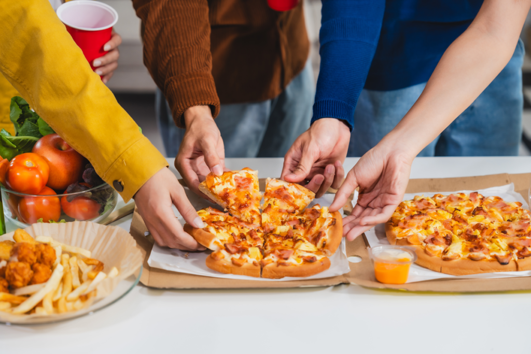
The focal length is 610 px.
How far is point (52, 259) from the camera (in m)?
0.808
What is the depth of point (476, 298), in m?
0.869
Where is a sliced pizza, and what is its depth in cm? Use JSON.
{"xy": [223, 229], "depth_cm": 97.3}
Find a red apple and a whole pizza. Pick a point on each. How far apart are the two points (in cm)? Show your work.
Red apple: pixel (60, 161), depth ≈ 94.6 cm
Whole pizza: pixel (265, 228), depth ≈ 100.7 cm
Difference across the image ≈ 33.8 cm
Depth difference = 100.7 − 94.6 = 6.1 cm
Total distance = √(difference across the image² + depth difference²) = √(33.8² + 6.1²) = 34.3 cm
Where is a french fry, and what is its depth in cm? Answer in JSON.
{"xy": [64, 246], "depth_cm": 84.5}
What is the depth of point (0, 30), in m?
0.888
